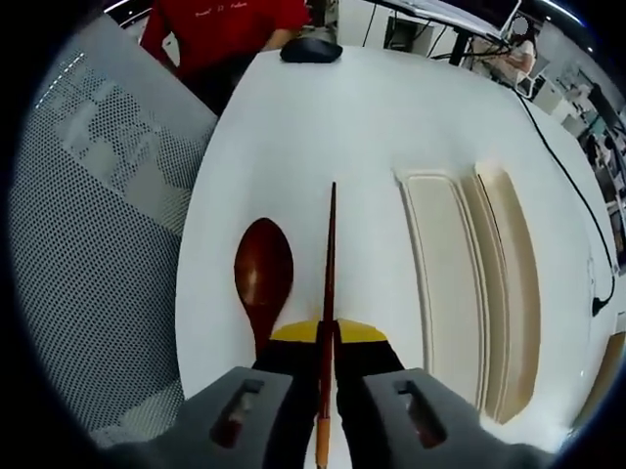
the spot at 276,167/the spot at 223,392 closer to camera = the spot at 223,392
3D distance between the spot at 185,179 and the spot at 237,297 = 13.3 centimeters
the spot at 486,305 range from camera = 11.7 centimeters
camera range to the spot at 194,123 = 17.5 centimeters
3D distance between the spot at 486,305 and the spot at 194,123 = 32.9 centimeters
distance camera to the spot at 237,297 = 13.0 centimeters
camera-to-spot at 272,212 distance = 15.2 centimeters
